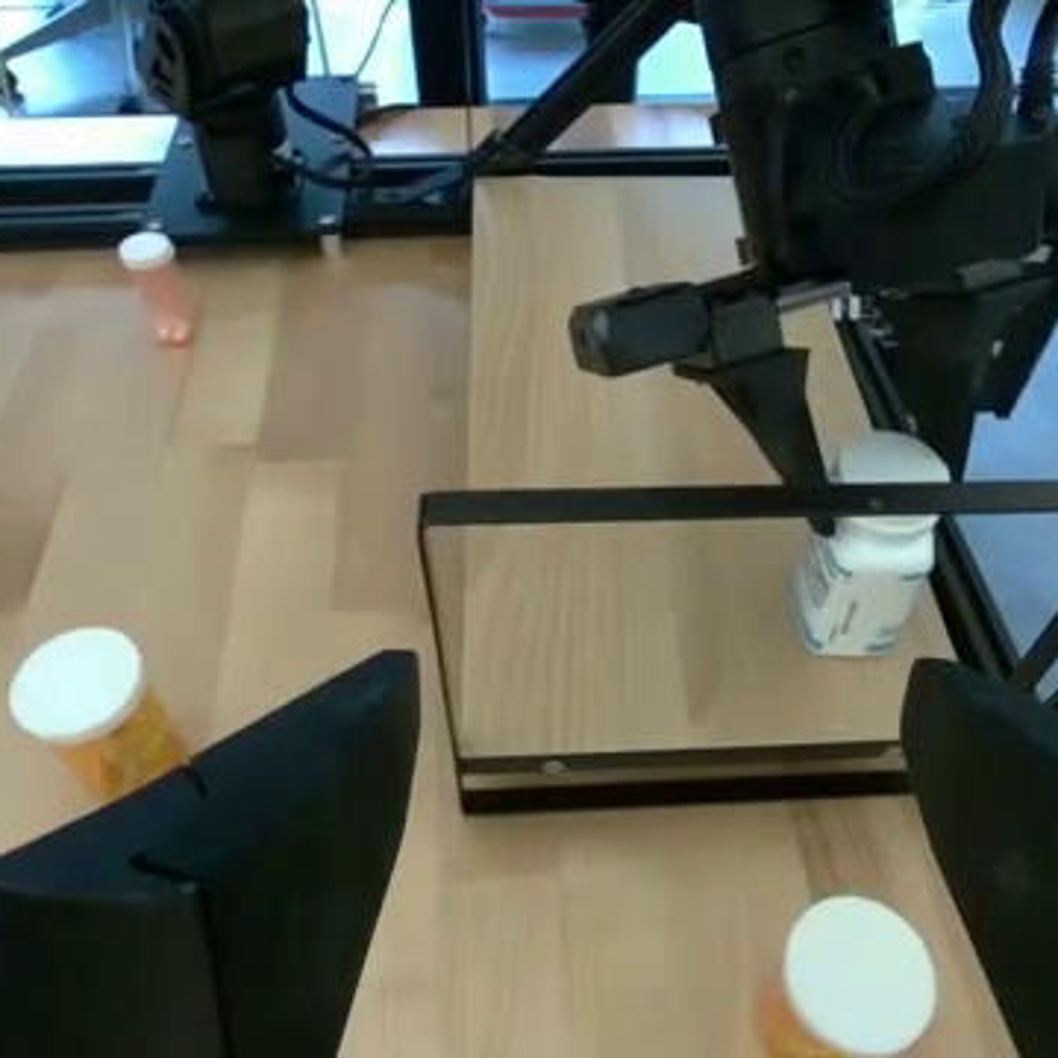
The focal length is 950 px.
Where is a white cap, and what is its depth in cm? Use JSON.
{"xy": [859, 968], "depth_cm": 28.4}
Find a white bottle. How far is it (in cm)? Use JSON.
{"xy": [859, 574], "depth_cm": 34.0}
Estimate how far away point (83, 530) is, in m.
0.468
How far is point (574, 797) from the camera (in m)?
0.382
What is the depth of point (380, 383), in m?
0.545
